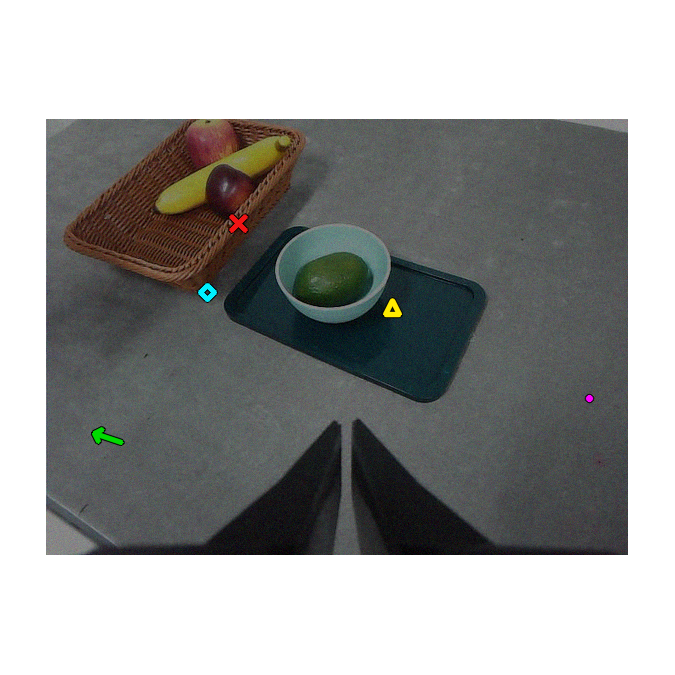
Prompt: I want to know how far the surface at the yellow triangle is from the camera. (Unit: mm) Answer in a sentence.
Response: The depth of the surface at the yellow triangle is 456 mm.

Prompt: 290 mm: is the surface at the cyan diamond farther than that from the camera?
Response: yes

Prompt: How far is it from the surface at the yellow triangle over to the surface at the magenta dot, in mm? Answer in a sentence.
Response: The Euclidean distance from the surface at the yellow triangle to the surface at the magenta dot measures 209 mm.

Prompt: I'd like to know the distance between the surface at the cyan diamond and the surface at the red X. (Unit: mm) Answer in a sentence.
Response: Going straight from the surface at the cyan diamond to the surface at the red X covers 91 mm.

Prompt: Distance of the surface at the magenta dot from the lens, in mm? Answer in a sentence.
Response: The picture puts the surface at the magenta dot at a depth of 383 mm.

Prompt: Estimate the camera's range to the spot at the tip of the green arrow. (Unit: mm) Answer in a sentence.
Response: Looking through the camera, the spot at the tip of the green arrow is about 399 mm away.

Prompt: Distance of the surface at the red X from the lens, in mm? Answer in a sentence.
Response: Along the camera's viewing axis, the surface at the red X is 471 mm out.

